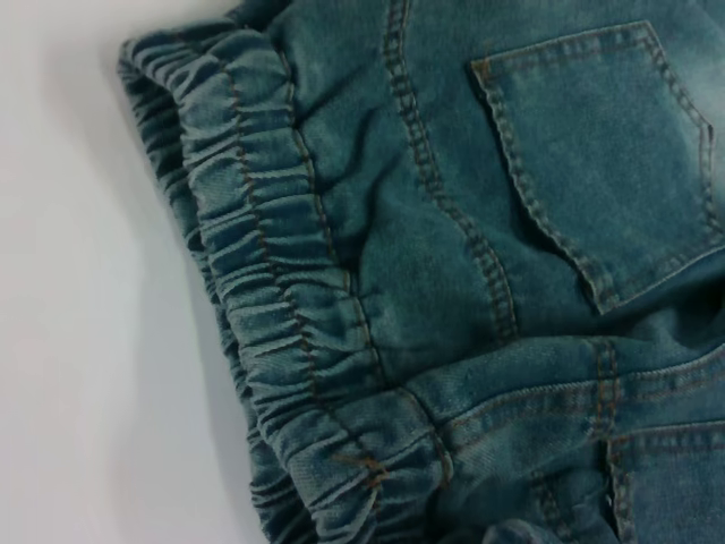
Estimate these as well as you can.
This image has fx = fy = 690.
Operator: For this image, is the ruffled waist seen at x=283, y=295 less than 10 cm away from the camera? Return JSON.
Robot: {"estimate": false}
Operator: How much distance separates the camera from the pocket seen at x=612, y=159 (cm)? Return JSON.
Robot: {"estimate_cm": 31.0}
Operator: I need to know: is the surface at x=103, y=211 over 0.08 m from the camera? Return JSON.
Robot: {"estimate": true}
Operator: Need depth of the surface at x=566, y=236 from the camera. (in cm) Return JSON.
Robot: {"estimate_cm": 28.1}
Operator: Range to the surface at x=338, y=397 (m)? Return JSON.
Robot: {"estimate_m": 0.205}
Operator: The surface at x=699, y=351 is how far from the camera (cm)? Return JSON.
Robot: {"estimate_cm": 26.0}
